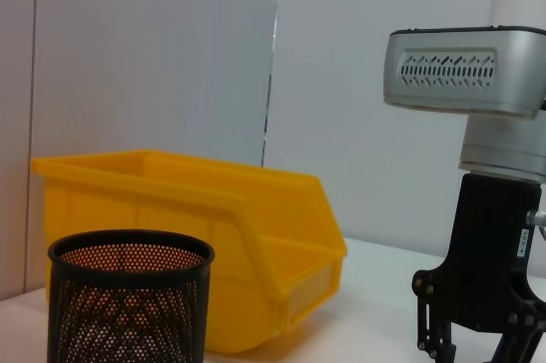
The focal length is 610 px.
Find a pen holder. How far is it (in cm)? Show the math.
Pixel: (130, 294)
Edges: (48, 321), (205, 324)
Apparent span = √((205 - 48)² + (324 - 321)²) = 157 px
Real span ≈ 7.6 cm
Distance = focal length · real span / apparent span = 610 · 7.6 / 157 = 29.5 cm
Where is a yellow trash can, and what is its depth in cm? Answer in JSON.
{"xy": [268, 221], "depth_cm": 53.9}
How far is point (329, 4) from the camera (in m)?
0.816
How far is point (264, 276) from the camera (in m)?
0.406
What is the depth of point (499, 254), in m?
0.349
